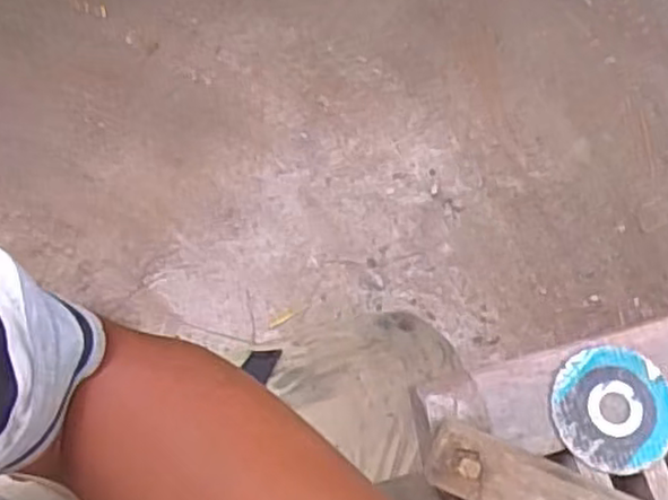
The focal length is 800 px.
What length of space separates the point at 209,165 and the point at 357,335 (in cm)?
44.8

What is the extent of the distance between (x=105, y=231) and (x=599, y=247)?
59.6 centimetres

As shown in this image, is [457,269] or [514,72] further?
[514,72]

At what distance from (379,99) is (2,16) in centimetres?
56.2

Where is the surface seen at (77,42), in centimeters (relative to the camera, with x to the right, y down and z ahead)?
(-35.9, -29.1, 111.6)

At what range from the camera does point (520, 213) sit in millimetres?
987

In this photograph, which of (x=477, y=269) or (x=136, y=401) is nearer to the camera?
(x=136, y=401)

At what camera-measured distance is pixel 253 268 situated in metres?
0.949

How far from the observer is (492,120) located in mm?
1043

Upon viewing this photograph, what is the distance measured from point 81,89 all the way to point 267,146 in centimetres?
27.0

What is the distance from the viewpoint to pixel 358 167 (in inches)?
39.57

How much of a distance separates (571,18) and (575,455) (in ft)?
2.880

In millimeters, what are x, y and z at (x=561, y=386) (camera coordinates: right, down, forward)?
(114, 69, 405)

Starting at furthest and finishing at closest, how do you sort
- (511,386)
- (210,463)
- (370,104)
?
(370,104)
(511,386)
(210,463)

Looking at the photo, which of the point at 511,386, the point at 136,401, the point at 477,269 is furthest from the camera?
the point at 477,269

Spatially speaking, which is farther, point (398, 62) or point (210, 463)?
point (398, 62)

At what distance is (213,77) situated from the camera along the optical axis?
3.519ft

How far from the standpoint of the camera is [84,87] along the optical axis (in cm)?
107.2

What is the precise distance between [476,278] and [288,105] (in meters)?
0.335

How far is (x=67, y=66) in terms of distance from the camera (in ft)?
3.595

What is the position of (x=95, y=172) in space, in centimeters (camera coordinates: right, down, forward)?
(-30.4, -9.9, 102.0)

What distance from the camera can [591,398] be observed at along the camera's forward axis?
15.86 inches

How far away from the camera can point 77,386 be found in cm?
33.4
